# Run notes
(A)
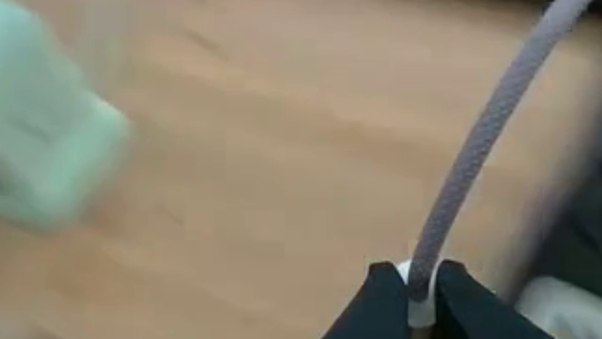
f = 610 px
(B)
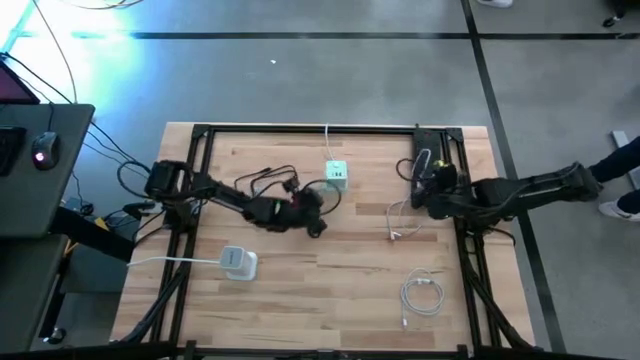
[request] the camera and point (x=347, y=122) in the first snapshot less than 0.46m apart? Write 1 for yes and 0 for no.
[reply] 1
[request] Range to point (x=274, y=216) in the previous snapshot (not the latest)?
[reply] about 0.299m
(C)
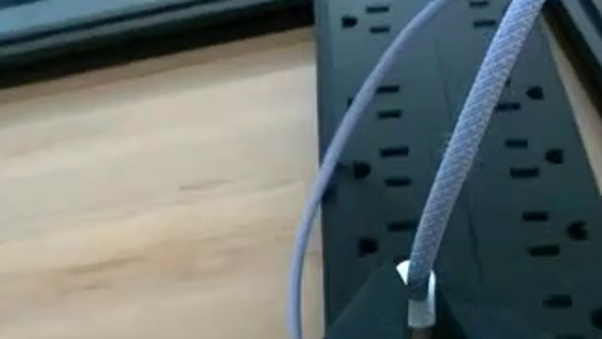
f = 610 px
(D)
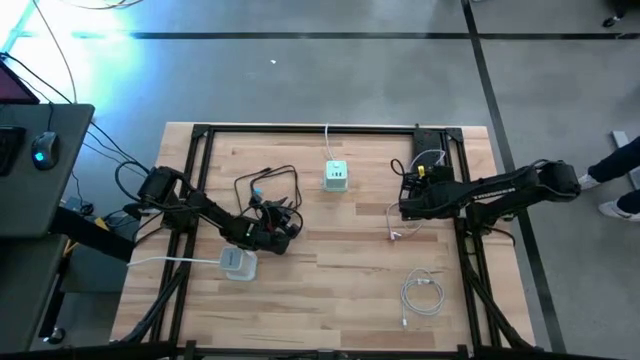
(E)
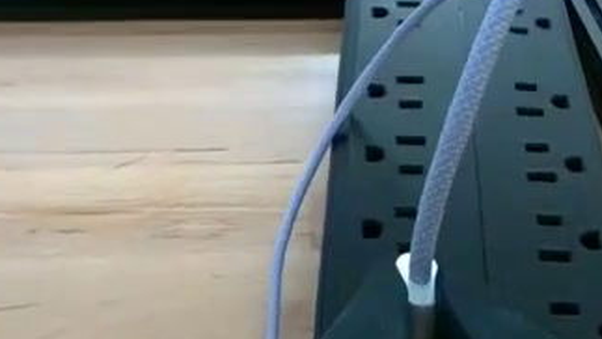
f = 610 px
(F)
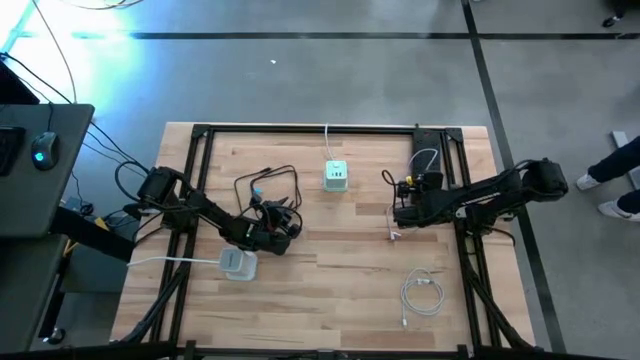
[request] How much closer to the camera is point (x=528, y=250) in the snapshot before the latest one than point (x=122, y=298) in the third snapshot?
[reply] 0.068m
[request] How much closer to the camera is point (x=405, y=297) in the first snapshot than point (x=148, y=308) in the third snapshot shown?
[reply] 0.155m
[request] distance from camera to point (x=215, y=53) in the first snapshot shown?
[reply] about 0.369m
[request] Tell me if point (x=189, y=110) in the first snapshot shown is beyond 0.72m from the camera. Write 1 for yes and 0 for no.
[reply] 0
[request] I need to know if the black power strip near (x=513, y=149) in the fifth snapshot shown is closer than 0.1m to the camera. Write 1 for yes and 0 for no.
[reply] 0
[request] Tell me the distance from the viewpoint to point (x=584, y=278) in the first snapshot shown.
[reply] about 0.212m
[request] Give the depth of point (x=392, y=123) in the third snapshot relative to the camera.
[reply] about 0.223m
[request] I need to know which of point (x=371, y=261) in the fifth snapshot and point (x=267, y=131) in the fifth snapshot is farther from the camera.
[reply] point (x=267, y=131) in the fifth snapshot
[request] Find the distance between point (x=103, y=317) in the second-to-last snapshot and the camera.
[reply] about 0.198m
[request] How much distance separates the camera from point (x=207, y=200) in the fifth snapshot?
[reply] about 0.226m
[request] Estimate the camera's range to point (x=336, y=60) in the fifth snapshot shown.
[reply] about 0.272m
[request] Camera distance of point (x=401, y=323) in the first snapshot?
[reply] about 0.079m
